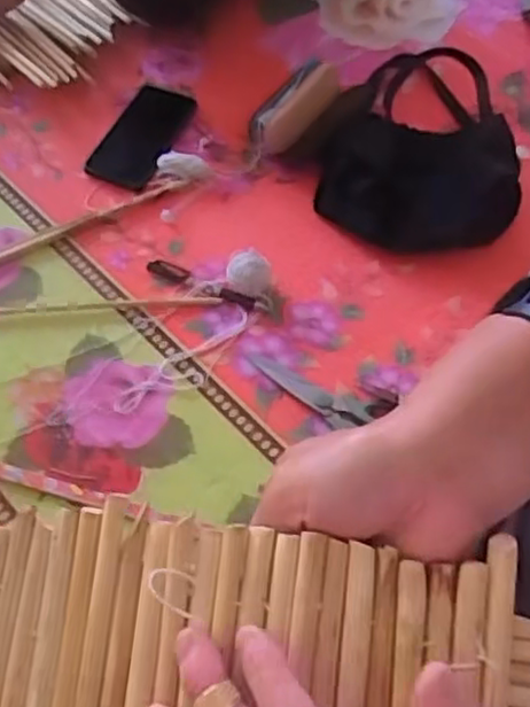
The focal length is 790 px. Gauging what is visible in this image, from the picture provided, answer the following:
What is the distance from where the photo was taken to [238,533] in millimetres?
325

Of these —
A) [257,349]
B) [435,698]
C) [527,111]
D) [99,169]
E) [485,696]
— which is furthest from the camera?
[527,111]

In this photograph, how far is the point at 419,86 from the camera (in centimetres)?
99.3

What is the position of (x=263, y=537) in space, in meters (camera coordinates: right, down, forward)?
(-0.001, 0.074, 0.323)

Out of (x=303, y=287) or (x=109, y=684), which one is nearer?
(x=109, y=684)

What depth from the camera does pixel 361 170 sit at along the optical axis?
855 millimetres

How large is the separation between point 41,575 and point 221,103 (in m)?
0.778

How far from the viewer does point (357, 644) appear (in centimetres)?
31.2

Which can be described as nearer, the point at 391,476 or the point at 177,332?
the point at 391,476

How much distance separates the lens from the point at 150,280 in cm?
82.7

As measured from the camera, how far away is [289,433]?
0.755 metres

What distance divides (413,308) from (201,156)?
297 mm

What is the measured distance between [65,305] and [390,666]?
1.895 ft

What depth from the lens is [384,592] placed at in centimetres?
31.6

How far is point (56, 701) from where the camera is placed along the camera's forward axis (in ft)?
1.023

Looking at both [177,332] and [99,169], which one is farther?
[99,169]

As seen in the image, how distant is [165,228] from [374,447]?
59.6 centimetres

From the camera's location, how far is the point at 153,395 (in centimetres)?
76.3

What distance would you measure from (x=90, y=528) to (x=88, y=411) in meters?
0.433

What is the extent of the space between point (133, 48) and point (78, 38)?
70 millimetres

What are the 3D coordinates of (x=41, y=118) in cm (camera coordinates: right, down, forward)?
(-27.1, -28.5, 92.8)

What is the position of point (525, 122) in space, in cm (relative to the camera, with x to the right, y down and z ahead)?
(32.4, -29.0, 100.2)

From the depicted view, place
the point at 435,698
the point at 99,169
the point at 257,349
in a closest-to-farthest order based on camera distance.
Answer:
1. the point at 435,698
2. the point at 257,349
3. the point at 99,169
